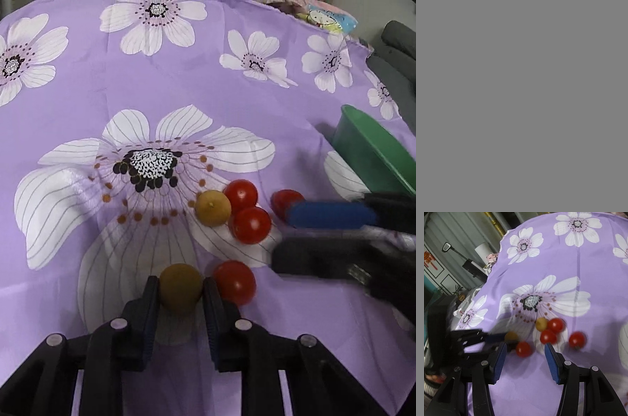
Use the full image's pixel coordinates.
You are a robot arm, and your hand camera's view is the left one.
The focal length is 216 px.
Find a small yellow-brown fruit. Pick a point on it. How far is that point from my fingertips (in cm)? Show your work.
Where the fingertips would meet: at (183, 285), depth ≈ 13.1 cm
Small yellow-brown fruit: at (180, 288), depth ≈ 10.8 cm
Forward = object depth - fingertip depth = 10.8 - 13.1 = -2.3 cm
Right of the fingertips ≈ -0.2 cm
Down from the fingertips ≈ -0.4 cm
Distance = √(forward² + right² + down²) = √((-2.3)² + (-0.2)² + (-0.4)²) = 2.3 cm
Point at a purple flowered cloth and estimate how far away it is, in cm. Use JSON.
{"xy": [70, 116], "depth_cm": 21.9}
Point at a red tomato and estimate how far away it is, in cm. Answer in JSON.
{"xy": [234, 282], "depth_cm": 11.8}
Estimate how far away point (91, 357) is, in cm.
5.7
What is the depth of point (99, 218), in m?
0.133
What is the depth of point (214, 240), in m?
0.158
